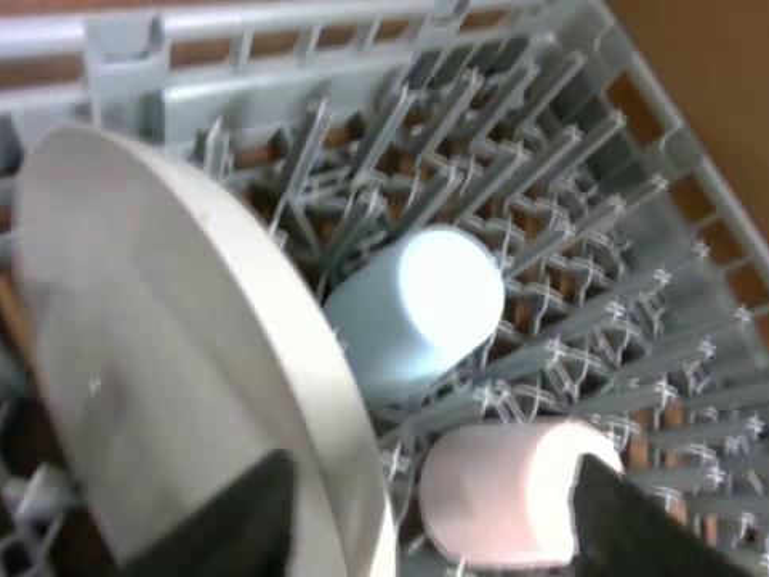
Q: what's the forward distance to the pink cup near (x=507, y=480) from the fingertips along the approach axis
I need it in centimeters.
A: Something like 9.7 centimeters.
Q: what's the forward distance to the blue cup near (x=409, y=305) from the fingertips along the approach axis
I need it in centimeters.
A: Something like 12.5 centimeters.
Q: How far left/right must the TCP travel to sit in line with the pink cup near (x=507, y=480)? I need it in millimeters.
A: Just about 33 millimeters right.
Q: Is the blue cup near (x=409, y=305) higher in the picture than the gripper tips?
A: Yes.
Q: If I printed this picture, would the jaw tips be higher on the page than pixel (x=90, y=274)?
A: No.
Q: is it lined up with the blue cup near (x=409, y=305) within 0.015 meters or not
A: no
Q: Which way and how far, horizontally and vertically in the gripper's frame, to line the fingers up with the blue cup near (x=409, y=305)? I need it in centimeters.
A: The gripper should go 0.9 centimeters left and 2.7 centimeters down.
